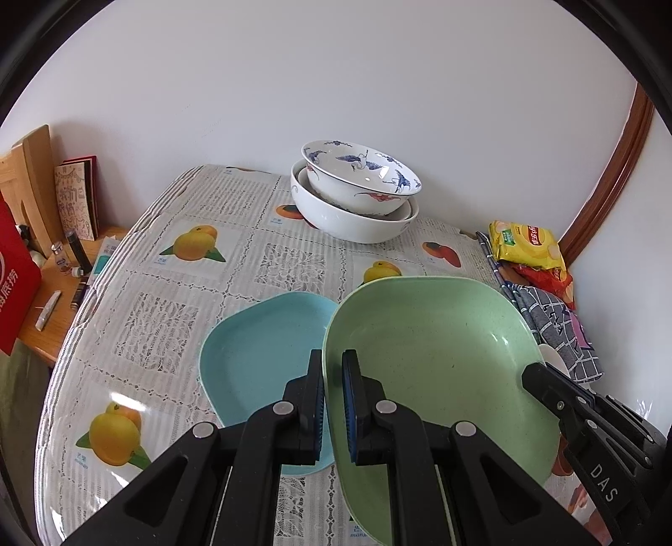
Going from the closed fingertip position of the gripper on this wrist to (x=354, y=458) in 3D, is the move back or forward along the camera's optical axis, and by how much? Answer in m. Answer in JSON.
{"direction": "back", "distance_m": 0.062}

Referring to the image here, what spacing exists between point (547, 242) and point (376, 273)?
41.6 cm

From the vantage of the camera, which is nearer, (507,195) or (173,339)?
(173,339)

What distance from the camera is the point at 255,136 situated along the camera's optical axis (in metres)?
0.40

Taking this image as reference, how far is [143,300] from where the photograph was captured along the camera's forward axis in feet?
0.73

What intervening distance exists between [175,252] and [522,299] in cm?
53.6

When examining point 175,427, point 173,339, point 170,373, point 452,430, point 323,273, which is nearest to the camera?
point 452,430

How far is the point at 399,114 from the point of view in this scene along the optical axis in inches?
14.50

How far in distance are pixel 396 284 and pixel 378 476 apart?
0.10 meters

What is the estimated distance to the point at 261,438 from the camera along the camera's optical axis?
2.47 inches

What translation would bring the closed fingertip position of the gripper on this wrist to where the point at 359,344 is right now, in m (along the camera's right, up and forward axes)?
(0.016, 0.006, 0.010)

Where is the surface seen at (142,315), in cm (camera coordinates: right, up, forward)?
(-19.4, -2.4, 21.2)

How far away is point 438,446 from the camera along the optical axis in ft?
0.21

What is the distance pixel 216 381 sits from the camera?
0.603ft

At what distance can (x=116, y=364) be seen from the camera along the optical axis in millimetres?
172

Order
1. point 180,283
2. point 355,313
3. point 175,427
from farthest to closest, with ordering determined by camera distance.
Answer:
point 180,283, point 175,427, point 355,313

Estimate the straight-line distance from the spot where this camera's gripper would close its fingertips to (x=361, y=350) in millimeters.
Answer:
20

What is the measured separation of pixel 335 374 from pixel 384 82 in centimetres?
45.4

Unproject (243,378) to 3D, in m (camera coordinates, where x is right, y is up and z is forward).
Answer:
(-0.075, -0.074, 0.203)

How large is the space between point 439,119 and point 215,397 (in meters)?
0.53

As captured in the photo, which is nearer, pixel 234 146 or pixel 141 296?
pixel 141 296

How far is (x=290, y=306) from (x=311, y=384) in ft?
0.50

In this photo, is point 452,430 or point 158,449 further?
point 158,449

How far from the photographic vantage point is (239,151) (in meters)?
0.41

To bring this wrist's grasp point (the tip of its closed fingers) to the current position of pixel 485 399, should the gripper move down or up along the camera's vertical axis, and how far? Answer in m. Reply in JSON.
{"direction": "down", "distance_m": 0.035}

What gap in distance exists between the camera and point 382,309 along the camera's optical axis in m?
0.15

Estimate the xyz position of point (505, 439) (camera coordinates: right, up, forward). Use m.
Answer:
(0.113, -0.096, 0.119)
